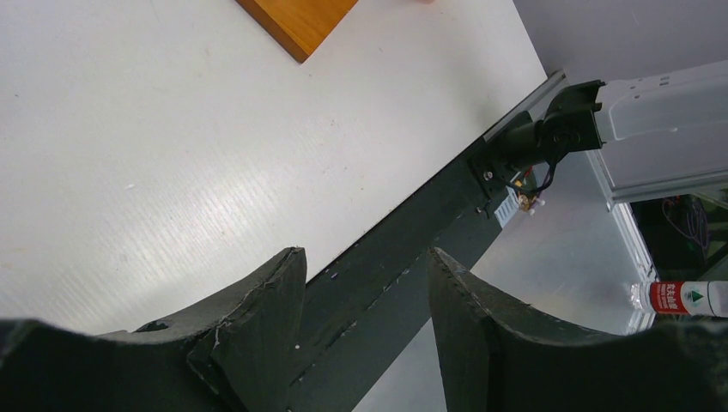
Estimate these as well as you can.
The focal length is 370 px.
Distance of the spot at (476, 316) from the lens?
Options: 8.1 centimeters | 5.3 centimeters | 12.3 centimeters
8.1 centimeters
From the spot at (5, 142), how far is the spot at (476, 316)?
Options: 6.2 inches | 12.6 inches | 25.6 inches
12.6 inches
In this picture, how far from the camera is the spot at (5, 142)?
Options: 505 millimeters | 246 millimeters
246 millimeters
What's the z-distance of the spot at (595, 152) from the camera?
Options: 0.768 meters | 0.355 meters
0.768 meters
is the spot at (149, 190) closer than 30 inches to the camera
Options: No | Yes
Yes
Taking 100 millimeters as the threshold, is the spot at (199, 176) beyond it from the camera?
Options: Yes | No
Yes
